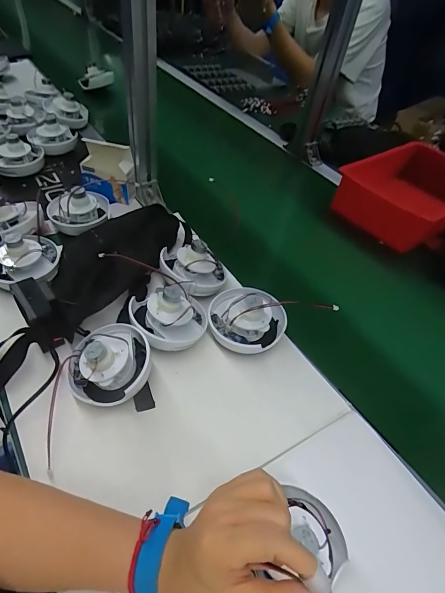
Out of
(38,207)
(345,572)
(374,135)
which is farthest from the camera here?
(374,135)

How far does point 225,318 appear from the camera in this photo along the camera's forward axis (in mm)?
488

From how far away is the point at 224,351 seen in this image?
491 millimetres

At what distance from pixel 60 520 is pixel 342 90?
139.2cm

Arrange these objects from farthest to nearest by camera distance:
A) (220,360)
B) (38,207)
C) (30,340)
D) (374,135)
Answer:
(374,135), (38,207), (220,360), (30,340)

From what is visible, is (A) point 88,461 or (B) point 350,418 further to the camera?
(B) point 350,418

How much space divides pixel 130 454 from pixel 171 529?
0.453ft

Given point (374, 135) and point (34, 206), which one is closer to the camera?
point (34, 206)

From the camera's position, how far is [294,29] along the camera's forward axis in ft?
4.07

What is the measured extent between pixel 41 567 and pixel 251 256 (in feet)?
3.19

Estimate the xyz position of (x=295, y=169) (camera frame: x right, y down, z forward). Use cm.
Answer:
(20.8, -36.5, 111.8)

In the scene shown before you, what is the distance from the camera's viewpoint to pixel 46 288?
0.45 m

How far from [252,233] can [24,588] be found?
100.0cm

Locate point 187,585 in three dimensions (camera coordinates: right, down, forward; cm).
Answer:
(-2.4, 19.7, 22.1)

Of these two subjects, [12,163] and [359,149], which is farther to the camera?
[359,149]

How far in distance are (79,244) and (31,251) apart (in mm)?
91

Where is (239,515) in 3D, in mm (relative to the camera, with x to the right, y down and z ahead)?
(10, 147, 224)

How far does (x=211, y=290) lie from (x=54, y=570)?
0.38 meters

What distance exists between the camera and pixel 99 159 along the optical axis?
669 mm

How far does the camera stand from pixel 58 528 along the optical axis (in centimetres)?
26.7

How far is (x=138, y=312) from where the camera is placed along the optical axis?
1.655ft

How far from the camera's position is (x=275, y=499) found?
0.23 m

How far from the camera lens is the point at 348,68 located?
46.34 inches
